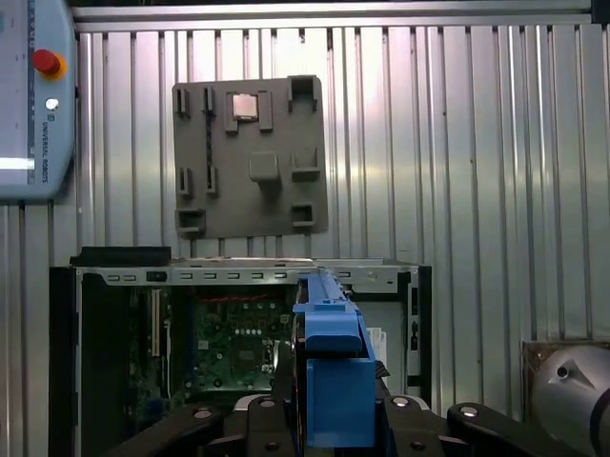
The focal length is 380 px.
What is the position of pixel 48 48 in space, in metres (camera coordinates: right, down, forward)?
(-0.338, -0.246, 0.496)

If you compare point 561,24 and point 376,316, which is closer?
point 376,316

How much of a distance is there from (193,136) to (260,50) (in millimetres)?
157

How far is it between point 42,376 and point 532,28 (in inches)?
33.78

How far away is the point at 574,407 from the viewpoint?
18.15 inches

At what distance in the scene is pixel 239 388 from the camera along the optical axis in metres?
0.505

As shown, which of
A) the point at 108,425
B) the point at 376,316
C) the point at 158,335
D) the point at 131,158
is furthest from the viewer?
the point at 131,158

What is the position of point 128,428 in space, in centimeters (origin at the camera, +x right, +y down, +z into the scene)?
(-22.7, 25.5, 48.6)

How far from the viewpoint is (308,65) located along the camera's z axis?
539 mm

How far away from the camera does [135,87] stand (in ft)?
1.748

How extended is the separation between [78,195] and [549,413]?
706mm

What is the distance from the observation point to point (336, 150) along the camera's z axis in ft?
1.759

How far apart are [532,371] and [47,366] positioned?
2.222 ft

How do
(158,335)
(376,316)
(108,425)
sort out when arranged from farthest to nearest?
(158,335), (108,425), (376,316)

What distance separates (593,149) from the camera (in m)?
0.541

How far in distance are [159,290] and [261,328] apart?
14.4 centimetres

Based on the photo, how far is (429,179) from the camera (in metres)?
0.537

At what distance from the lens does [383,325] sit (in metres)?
0.370

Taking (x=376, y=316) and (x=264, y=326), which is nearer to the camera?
(x=376, y=316)

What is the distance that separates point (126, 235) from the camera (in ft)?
1.732

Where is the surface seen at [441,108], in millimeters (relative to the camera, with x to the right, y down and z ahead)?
(200, -180, 542)

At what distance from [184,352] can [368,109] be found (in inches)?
16.30

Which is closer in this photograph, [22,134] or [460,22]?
[22,134]
